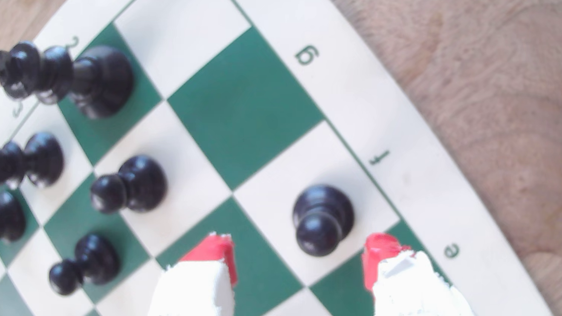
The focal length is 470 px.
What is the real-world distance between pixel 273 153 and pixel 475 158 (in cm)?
6.2

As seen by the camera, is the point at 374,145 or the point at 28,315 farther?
the point at 28,315

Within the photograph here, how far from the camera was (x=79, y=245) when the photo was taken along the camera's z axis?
147 mm

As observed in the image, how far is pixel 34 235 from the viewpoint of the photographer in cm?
15.8

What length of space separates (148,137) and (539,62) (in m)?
0.130

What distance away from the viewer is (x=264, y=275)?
0.474ft

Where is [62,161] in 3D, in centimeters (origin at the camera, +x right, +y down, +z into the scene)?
(-8.2, 0.2, 15.3)

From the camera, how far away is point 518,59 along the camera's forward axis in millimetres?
129

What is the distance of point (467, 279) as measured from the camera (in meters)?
0.135

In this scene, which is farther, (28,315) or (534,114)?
(28,315)

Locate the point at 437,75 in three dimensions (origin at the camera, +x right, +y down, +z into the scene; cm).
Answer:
(4.7, -2.5, 13.3)

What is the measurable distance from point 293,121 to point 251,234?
0.037 m

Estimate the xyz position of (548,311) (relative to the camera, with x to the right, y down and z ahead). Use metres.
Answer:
(0.092, 0.055, 0.131)

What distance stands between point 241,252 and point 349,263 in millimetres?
34

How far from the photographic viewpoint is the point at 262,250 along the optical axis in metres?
0.144

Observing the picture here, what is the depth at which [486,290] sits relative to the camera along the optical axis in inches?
5.27

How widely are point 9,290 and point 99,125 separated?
9.6 centimetres

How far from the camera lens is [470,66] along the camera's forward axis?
0.431 feet

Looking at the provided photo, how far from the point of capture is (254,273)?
0.475 feet
